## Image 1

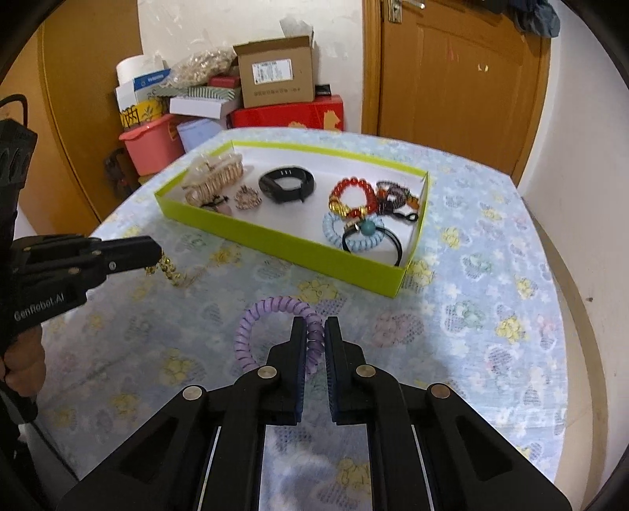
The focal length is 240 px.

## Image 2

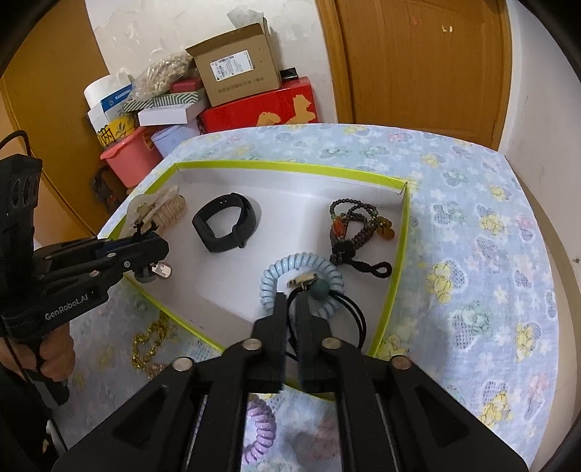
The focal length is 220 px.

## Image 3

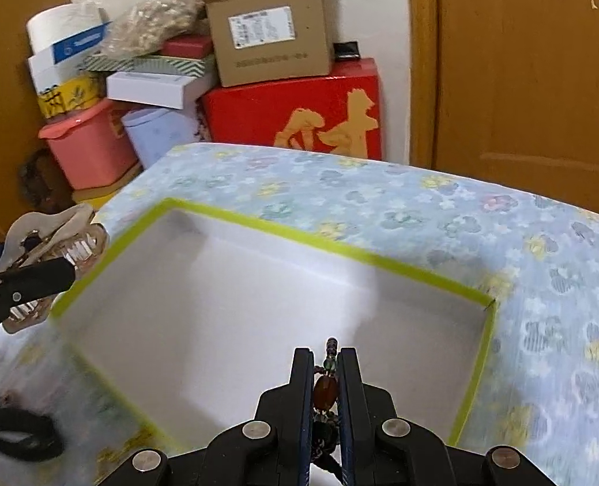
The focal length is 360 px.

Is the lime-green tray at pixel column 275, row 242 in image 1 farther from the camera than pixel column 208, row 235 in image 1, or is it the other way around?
Pixel column 208, row 235 in image 1.

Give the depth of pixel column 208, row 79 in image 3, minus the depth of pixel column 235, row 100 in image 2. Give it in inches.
4.0 inches.

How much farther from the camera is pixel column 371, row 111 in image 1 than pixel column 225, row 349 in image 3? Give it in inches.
23.2 inches.

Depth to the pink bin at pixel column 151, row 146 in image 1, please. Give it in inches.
25.6 inches.

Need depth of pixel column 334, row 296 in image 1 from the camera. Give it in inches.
6.8 inches.

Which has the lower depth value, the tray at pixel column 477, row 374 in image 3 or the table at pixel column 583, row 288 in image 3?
The tray.

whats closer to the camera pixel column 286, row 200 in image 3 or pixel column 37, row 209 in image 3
Pixel column 286, row 200 in image 3.

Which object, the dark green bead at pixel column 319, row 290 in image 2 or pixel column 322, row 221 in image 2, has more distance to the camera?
Pixel column 322, row 221 in image 2.

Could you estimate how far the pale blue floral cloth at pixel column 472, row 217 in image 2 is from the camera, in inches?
5.9 inches.

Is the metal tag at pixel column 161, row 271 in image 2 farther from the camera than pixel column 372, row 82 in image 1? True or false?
False.

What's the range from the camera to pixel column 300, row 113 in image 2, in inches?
26.0 inches.

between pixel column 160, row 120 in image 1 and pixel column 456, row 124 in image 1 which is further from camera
Pixel column 456, row 124 in image 1.

